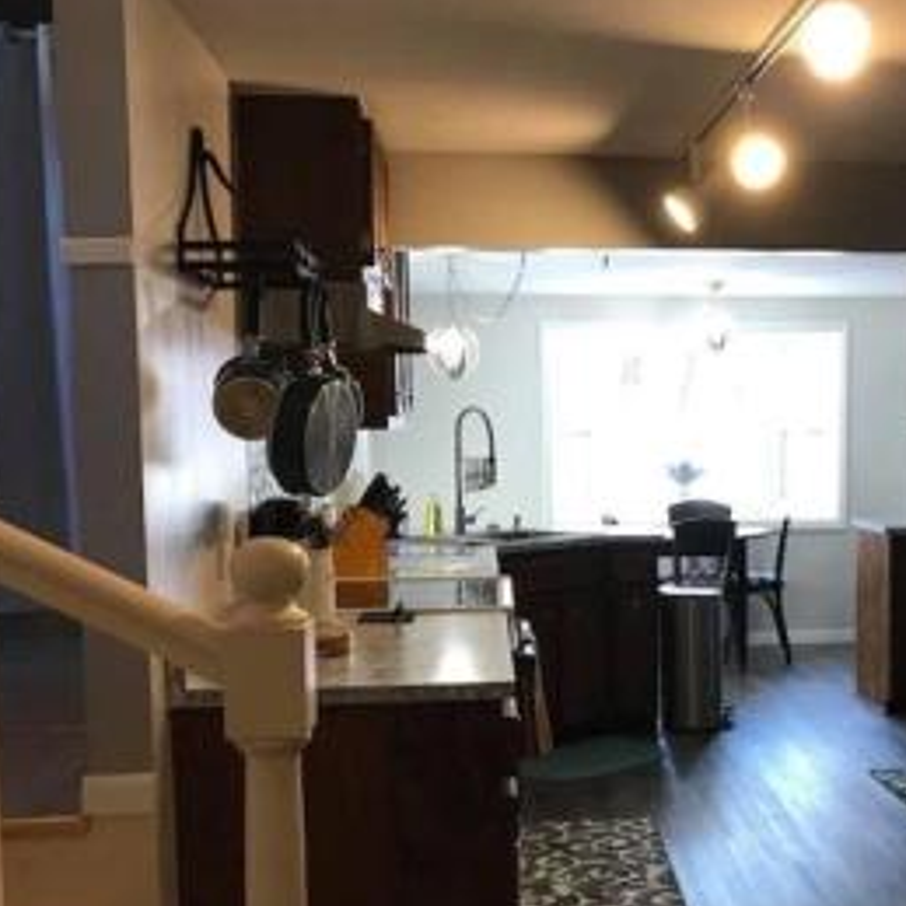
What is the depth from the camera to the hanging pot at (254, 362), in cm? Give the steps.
Edge pixels: (261, 294), (220, 426)
Real span across the view ≈ 29.3 cm
Apparent span = √((261 - 220)² + (426 - 294)²) = 138 px
Focal length ≈ 1560 px
Distance from the camera = focal length · real span / apparent span = 1560 · 29.3 / 138 = 331.2 cm
